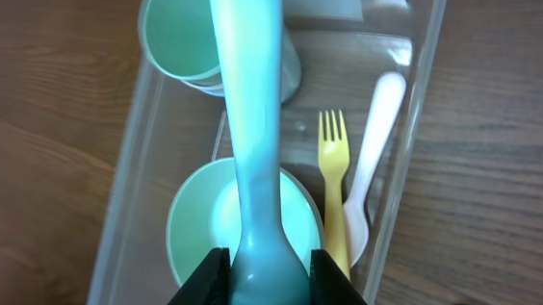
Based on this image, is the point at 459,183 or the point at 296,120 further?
the point at 296,120

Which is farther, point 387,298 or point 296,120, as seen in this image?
point 296,120

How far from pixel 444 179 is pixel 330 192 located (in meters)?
0.084

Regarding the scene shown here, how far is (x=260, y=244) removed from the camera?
0.086m

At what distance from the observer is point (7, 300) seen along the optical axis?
423 mm

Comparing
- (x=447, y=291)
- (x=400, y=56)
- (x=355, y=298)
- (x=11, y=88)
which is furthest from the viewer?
(x=11, y=88)

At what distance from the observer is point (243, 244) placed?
3.44 inches

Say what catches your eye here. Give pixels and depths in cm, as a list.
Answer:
- teal utensil (249,126): 7.8 cm

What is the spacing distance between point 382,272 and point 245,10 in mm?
232

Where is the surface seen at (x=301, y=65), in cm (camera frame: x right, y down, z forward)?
(2.7, -7.8, 28.2)

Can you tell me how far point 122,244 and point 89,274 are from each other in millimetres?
186

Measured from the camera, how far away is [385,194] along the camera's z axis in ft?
0.808

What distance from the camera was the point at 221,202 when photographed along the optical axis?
27.3 cm

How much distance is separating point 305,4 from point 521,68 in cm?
16.2

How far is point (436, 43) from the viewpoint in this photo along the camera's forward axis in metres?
0.242

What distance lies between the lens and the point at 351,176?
0.845ft

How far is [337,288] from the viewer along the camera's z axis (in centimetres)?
6.8

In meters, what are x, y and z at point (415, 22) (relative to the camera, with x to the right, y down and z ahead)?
(0.115, -0.103, 0.249)
